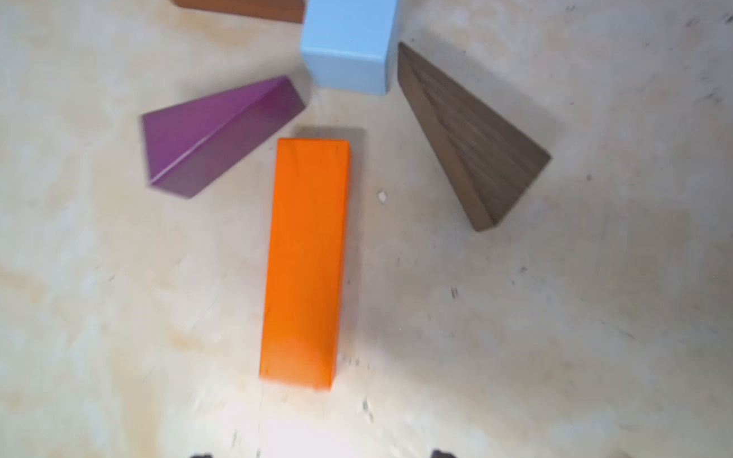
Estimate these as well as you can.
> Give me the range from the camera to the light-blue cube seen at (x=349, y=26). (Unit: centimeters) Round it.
roughly 13 centimeters
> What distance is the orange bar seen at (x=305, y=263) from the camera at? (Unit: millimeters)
roughly 134 millimeters
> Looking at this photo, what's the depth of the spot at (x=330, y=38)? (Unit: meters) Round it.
roughly 0.13 meters
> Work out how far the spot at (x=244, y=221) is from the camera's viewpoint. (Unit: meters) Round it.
roughly 0.16 meters
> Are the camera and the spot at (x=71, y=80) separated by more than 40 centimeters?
no
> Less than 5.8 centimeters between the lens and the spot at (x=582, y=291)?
no
